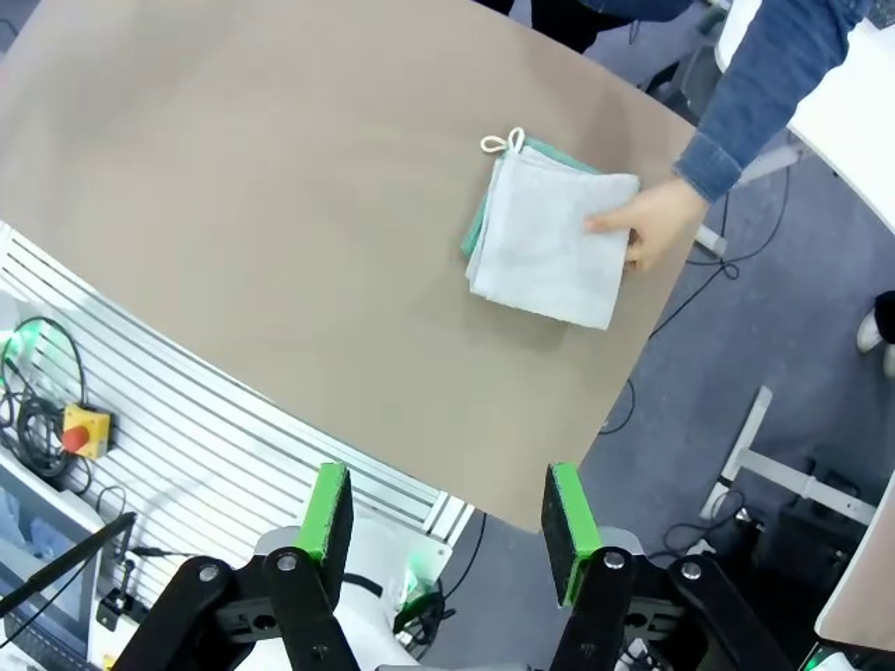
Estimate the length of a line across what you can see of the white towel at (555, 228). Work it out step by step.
Real size ≈ 16.7 cm
Endpoints: (485, 210), (626, 247)
Size in pixels = √((626 − 485)² + (247 − 210)²) = 146 px
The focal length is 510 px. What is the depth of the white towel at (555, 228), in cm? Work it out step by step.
Distance from the camera = focal length × real size ÷ size in pixels = 510 × 16.7 ÷ 146 = 58.3 cm
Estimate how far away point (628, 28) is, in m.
1.48
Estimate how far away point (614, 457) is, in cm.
154.9
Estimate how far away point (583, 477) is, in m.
1.55
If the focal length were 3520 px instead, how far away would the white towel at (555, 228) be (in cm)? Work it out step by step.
Distance from the camera = focal length × real size ÷ size in pixels = 3520 × 16.7 ÷ 146 = 402.6 cm
